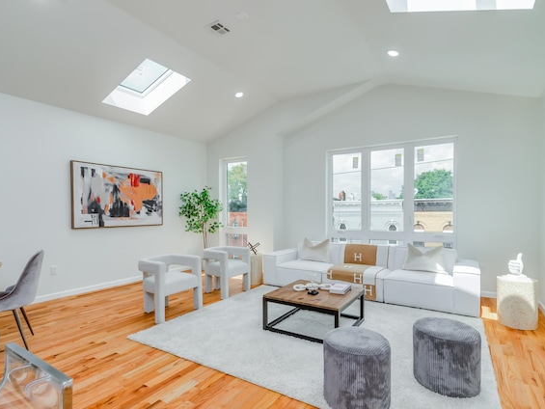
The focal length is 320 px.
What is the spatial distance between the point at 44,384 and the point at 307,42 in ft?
13.0

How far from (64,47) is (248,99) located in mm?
2789

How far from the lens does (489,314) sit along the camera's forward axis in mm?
3734

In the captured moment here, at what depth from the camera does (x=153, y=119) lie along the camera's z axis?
5413 mm

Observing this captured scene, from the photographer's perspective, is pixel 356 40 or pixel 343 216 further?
pixel 343 216

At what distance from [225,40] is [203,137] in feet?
9.48

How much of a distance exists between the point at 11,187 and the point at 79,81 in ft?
5.25

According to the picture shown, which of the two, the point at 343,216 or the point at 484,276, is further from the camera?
the point at 343,216

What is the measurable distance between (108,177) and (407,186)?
4.75 m

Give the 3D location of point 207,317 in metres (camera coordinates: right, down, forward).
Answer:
(-0.75, 1.32, 3.70)

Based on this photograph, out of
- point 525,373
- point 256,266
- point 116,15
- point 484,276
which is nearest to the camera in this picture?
point 525,373

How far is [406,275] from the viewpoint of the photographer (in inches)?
164

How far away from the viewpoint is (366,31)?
343cm

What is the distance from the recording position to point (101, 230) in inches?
197

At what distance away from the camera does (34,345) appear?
3009mm

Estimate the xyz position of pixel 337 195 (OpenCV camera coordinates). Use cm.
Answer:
(117, -17, 573)

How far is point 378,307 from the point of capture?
4.04 m

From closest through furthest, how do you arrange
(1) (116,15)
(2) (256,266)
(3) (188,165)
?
(1) (116,15) < (2) (256,266) < (3) (188,165)

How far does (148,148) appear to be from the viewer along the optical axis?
18.7 ft

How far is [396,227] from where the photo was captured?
16.8 feet

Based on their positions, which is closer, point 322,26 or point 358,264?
point 322,26

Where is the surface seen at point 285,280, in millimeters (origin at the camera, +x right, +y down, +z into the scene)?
(197, 1190, 4984)

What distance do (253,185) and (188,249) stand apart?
1885mm
